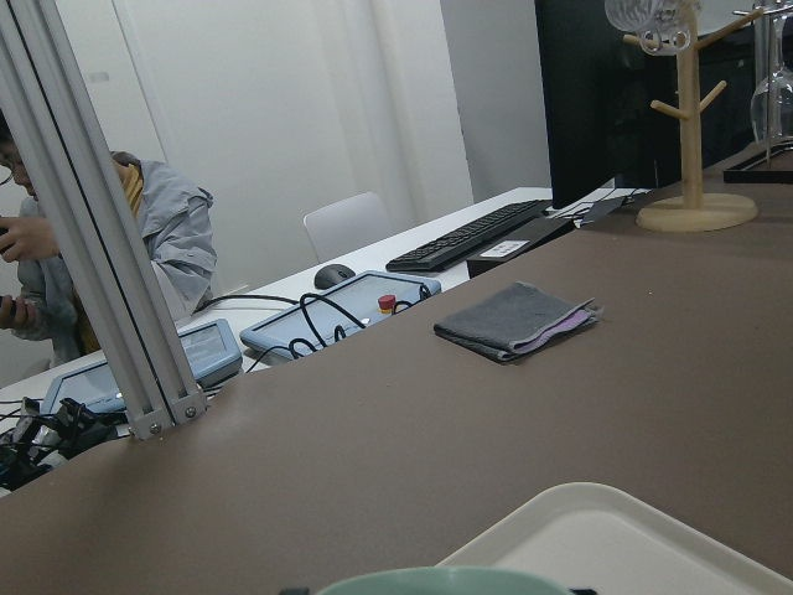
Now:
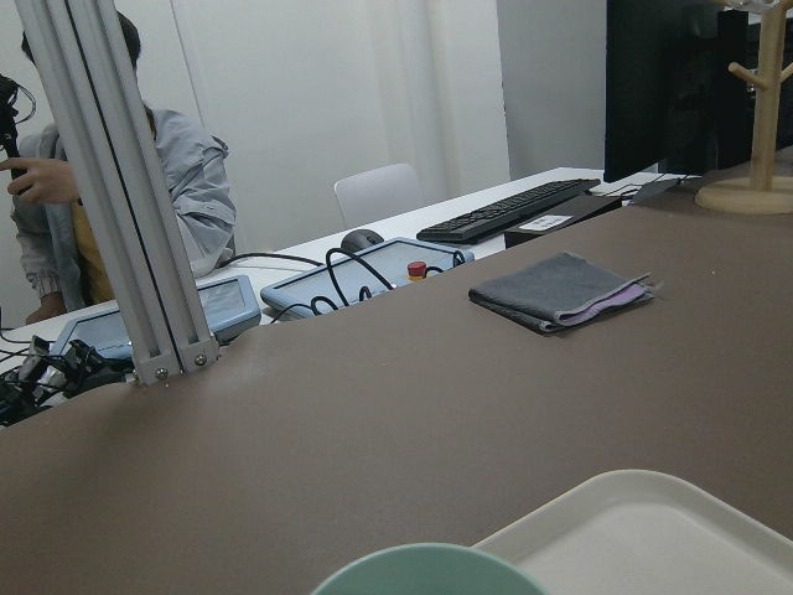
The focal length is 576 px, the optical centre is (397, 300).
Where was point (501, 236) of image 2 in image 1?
[464, 263]
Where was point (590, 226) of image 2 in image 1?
[542, 252]
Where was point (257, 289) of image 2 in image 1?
[236, 332]
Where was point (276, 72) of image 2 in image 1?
[239, 112]
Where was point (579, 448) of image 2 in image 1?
[532, 466]
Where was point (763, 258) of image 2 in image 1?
[694, 275]
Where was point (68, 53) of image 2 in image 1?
[53, 148]
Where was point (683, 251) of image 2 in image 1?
[624, 272]
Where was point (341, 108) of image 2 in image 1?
[304, 142]
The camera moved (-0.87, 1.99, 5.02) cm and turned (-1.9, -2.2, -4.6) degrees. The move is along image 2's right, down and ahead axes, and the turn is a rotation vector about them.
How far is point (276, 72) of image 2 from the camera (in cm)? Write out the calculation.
Match in image 1: (239, 112)
Lens distortion: small
Corrected for the turn = (239, 112) rotated by (1.9, 2.2, 4.6) degrees = (277, 81)
Parallax in y = 81 − 72 = 9 px, too small to triangulate
Estimated depth ≈ 237.7 cm
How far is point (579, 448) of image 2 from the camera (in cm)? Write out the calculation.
Match in image 1: (532, 466)
Lens distortion: small
Corrected for the turn = (532, 466) rotated by (1.9, 2.2, 4.6) degrees = (541, 458)
Parallax in x = 541 − 579 = -38 px
Pixels from centre = 541 − 397 = 144 px
Depth = (focal length × move right − pixels from centre × move ahead) ÷ parallax = (576 × (-0.87) − 144 × 5.02) ÷ (-38) = (-501.12 − 722.88) ÷ (-38) = -1224 ÷ (-38) = 32.2 cm
